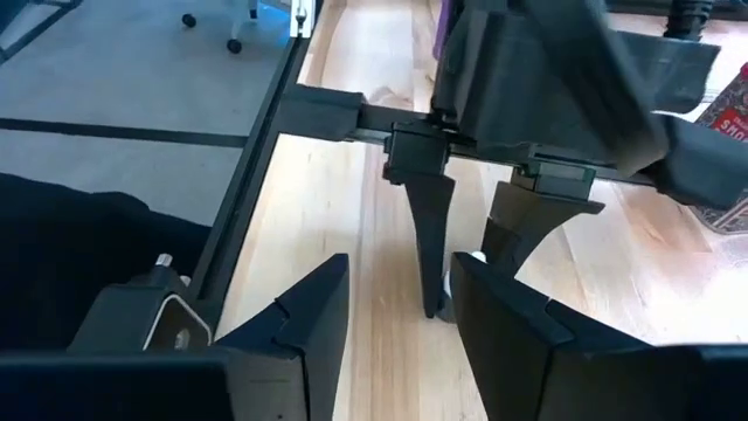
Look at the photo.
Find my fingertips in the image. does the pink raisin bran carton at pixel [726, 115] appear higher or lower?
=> higher
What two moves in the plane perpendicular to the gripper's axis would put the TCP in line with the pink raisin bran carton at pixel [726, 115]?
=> right 195 millimetres, up 30 millimetres
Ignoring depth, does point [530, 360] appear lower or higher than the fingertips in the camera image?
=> lower
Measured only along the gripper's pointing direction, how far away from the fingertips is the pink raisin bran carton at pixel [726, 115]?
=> roughly 129 millimetres
